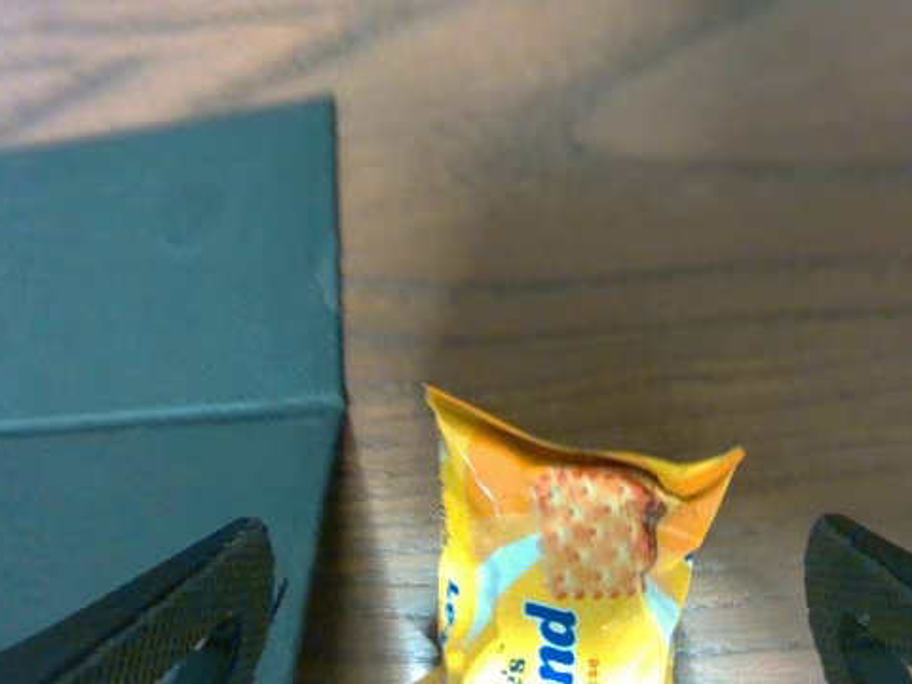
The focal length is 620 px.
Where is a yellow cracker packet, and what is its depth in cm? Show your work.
Location: (576, 529)
Endpoints: (445, 534), (702, 538)
Size in the image = √((702 - 445)² + (538 - 534)²) = 257 px
True size ≈ 4.9 cm
Depth = focal length · true size / size in the image = 620 · 4.9 / 257 = 11.8 cm
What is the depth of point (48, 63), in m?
0.170
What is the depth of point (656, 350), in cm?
13.7
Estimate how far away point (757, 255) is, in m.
0.136
